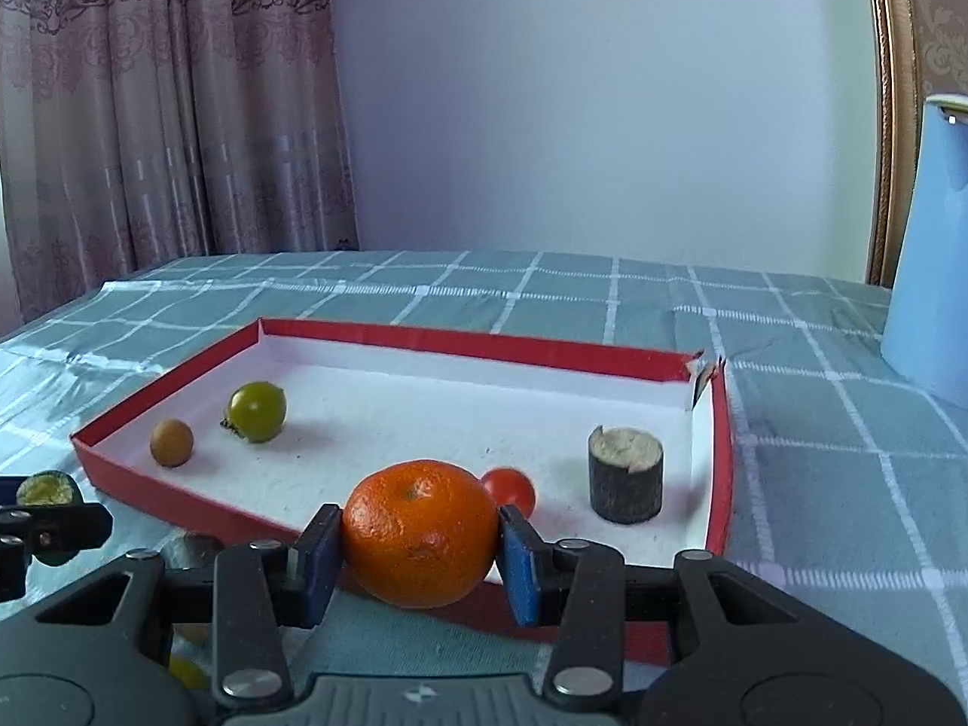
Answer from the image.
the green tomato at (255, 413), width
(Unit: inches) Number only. 1.3
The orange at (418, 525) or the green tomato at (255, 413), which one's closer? orange
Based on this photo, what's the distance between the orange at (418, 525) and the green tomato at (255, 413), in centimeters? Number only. 21.0
